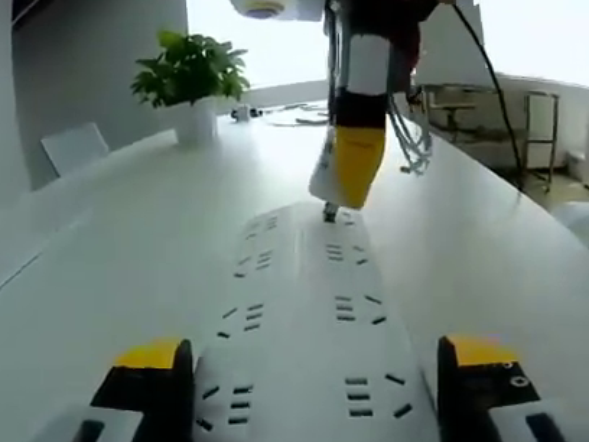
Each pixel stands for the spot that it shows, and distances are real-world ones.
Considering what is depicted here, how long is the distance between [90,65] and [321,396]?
3128 mm

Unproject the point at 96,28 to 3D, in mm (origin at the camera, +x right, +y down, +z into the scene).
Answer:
(-1857, -1709, 1930)

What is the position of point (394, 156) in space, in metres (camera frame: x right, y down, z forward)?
(0.148, -0.094, 0.428)

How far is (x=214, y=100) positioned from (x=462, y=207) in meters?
0.79

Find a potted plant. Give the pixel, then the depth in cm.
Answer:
(188,75), 75.4 cm

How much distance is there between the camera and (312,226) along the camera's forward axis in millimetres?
195

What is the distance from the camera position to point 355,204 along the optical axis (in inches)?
7.04

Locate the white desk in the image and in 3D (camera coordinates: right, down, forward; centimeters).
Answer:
(78, 241), at (-26.4, 3.0, 30.5)

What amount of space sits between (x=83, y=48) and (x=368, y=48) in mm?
3162

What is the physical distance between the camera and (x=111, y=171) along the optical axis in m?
0.68

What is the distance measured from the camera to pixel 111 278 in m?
0.23

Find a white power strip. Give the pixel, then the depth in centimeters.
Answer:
[302,343], 10.5 centimeters

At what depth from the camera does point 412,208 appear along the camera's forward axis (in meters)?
0.27

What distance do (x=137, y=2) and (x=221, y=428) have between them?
2.91 metres

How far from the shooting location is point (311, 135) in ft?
2.19

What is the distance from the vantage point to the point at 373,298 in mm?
129

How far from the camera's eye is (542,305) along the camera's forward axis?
0.419 ft

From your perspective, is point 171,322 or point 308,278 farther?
point 171,322

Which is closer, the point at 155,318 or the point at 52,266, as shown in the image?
the point at 155,318

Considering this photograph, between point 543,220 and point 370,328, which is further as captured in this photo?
point 543,220
